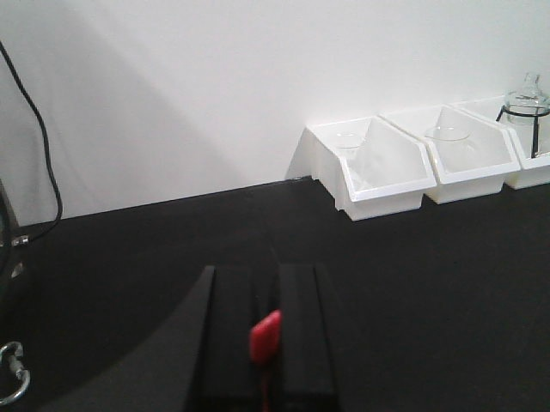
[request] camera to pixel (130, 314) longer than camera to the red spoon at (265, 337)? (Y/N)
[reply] Y
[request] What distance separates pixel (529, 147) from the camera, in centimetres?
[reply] 79.3 cm
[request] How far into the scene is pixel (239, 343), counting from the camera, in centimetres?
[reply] 8.3 cm
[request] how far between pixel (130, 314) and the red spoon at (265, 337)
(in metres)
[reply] 0.538 m
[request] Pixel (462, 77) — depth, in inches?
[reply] 35.6 in
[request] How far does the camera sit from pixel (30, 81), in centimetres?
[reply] 71.8 cm
